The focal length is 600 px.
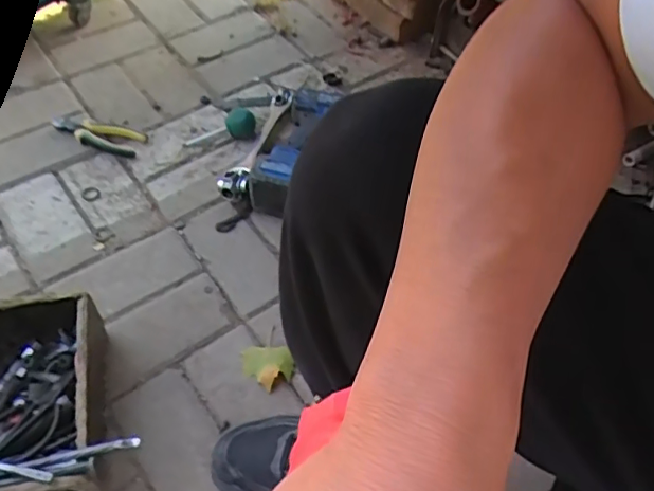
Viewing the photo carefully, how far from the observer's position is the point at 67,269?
816mm

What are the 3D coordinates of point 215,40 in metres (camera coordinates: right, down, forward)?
(-0.204, -0.373, 1.097)

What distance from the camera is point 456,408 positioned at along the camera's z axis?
192 millimetres

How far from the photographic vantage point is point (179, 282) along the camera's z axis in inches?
31.70

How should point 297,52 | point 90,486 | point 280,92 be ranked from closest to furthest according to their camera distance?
point 90,486, point 280,92, point 297,52

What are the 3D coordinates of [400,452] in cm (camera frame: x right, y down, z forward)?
(2.3, 6.5, 18.9)

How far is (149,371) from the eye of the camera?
2.441 ft

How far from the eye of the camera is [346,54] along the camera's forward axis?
1060 mm

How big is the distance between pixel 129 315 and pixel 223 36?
22.68 inches

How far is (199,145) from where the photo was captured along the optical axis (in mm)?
944

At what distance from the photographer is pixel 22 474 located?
0.572 metres

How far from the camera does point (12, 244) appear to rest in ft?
2.714

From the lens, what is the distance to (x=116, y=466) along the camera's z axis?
0.673 meters

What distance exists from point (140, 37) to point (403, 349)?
1037 millimetres

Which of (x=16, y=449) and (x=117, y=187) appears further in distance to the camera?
(x=117, y=187)

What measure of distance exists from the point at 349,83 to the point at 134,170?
0.382 m

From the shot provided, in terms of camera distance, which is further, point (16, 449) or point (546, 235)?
point (16, 449)

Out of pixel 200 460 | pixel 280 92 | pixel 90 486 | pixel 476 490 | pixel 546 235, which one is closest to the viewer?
pixel 476 490

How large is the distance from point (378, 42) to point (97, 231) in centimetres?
58.7

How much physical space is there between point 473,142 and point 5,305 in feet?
1.974

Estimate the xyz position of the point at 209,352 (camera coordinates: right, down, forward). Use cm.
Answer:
(-14.9, 13.6, 76.1)

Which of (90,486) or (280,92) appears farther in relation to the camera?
(280,92)

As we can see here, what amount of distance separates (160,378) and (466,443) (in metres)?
0.611
